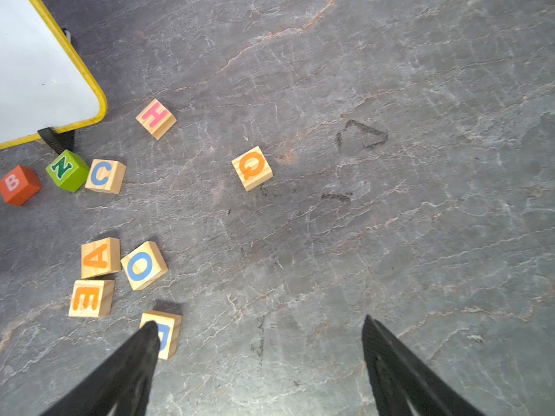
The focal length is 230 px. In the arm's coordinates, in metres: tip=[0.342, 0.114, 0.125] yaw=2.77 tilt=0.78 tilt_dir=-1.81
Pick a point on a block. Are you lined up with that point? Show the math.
Block: at (143, 265)
Going straight down, the gripper lands at: (277, 309)
Gap right in the image ≈ -0.119 m
Gap up in the image ≈ 0.034 m
Image right, in the arm's axes = (cos(yaw), sin(yaw)) = (cos(2.77), sin(2.77)) = (-0.932, 0.363)
Image up, in the arm's axes = (-sin(yaw), cos(yaw)) = (-0.363, -0.932)
Move = gap right * image right + gap up * image up = -0.119 * (-0.932, 0.363) + 0.034 * (-0.363, -0.932) = (0.099, -0.075) m
Goal = tip + move = (0.342, 0.114) + (0.099, -0.075) = (0.441, 0.039) m
Distance to move = sqrt(0.099^2 + (-0.075)^2) = 0.124 m
Lined up (within 0.02 m)? 0.124 >= 0.02, so no
